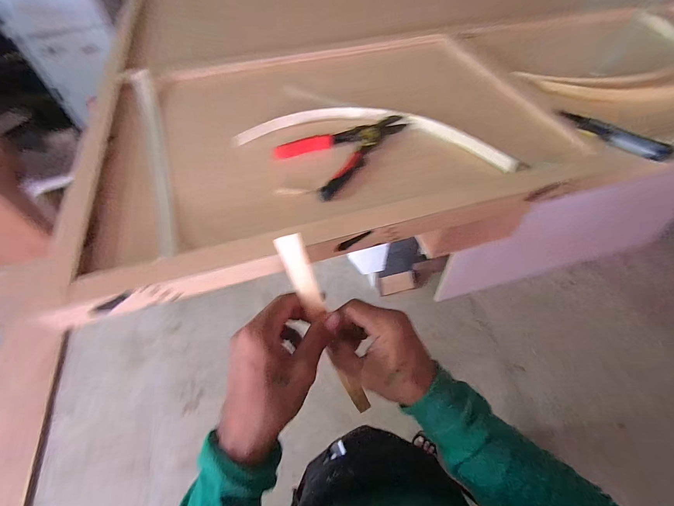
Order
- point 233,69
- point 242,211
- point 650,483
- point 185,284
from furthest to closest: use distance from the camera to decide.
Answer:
point 650,483 > point 233,69 > point 242,211 > point 185,284

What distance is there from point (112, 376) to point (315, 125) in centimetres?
155.5

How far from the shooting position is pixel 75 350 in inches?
57.47

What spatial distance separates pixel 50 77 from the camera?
6.485 ft

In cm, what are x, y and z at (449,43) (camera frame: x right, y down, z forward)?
(25.3, -47.0, 68.0)

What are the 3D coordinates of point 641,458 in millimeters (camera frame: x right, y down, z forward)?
(1202, 810, 1196)

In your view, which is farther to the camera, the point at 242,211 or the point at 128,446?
the point at 128,446

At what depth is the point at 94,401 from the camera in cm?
135.1

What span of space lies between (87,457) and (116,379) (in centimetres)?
29.9

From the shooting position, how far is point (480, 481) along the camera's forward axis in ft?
0.979

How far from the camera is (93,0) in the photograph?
5.909 ft

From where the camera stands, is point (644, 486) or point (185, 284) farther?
point (644, 486)

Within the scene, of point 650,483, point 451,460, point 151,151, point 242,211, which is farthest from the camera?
point 650,483

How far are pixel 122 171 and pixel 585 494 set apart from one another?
2.350 ft

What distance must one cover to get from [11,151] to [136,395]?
5.062 feet

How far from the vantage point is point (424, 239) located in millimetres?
982

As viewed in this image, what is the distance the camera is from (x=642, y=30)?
94.3cm

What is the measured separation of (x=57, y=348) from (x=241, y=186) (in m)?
1.695

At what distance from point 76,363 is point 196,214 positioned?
1545mm

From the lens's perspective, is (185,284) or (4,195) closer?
(185,284)

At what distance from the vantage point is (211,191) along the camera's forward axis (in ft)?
1.510

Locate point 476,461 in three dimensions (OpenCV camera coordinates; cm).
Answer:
(14.0, 21.0, 30.4)

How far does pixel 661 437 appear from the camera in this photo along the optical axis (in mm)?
1119
